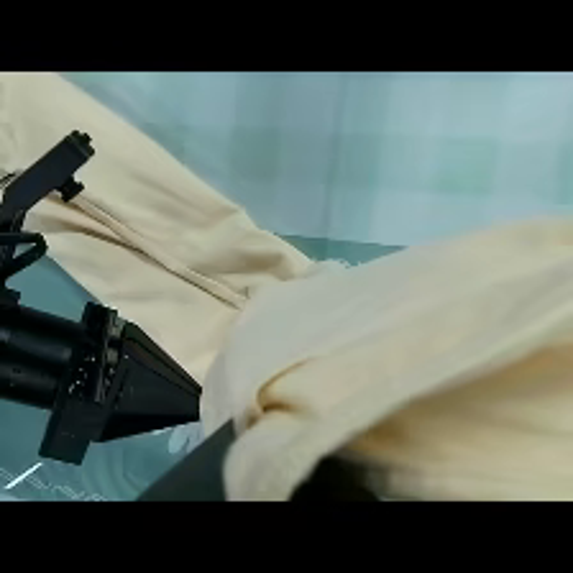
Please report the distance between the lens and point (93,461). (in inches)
about 20.5 inches
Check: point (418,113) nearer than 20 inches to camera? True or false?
true
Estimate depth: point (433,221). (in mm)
about 421 millimeters
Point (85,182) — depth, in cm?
about 49.6 centimeters
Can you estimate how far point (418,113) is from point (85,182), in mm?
about 272 millimeters
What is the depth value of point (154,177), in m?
about 0.487 meters
